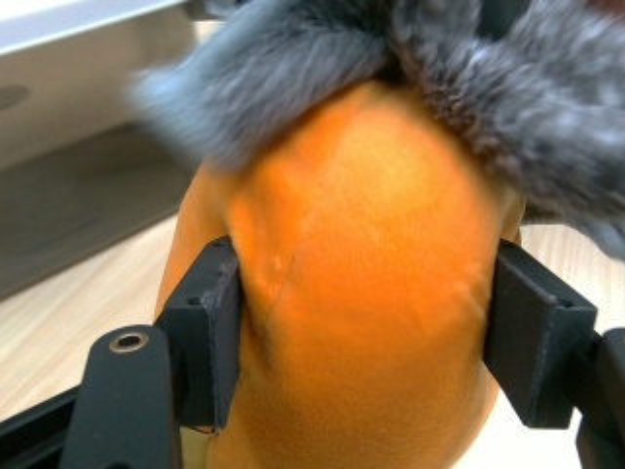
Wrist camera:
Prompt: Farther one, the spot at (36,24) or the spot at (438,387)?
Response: spot at (36,24)

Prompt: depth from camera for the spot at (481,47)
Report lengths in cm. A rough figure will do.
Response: 7

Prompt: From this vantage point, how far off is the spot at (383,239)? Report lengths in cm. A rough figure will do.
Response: 7

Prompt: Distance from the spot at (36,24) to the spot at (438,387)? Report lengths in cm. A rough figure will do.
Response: 17

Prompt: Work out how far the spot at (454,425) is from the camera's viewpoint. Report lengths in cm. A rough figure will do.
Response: 9

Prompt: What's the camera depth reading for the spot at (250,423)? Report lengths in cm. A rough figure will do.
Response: 9

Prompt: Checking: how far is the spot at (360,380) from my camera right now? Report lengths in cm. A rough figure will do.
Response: 8

